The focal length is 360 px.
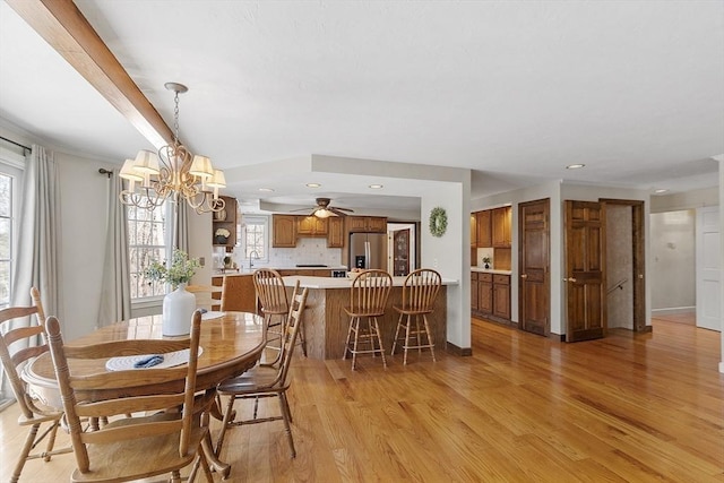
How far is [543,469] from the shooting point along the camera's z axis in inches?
82.2

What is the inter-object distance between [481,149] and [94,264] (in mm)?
4186

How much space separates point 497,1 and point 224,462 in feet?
8.96

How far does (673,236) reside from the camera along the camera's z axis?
275 inches

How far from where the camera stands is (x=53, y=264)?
3279 millimetres

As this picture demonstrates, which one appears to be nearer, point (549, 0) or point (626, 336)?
point (549, 0)

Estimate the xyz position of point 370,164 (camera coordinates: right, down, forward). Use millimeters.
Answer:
(92, -837, 3953)

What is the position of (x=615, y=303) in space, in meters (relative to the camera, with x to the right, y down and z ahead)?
(4.18, 1.02, 5.98)

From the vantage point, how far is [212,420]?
2730mm

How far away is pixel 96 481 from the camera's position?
1.32 m

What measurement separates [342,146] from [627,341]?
4804 mm

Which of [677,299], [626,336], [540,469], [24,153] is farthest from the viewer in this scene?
[677,299]

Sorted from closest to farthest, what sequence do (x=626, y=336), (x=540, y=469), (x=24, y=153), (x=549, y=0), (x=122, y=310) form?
(x=549, y=0), (x=540, y=469), (x=24, y=153), (x=122, y=310), (x=626, y=336)

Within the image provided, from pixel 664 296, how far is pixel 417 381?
635 centimetres

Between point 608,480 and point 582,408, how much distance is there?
964mm

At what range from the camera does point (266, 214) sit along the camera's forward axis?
7746mm

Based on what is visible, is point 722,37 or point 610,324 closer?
point 722,37

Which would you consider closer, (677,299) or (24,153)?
(24,153)

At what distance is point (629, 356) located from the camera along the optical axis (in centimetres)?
432

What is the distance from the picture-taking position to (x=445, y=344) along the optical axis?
15.3 ft

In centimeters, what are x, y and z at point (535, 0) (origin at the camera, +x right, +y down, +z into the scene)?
(69, -96, 144)

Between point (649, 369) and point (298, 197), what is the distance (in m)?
5.37

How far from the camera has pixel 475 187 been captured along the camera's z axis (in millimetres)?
5625
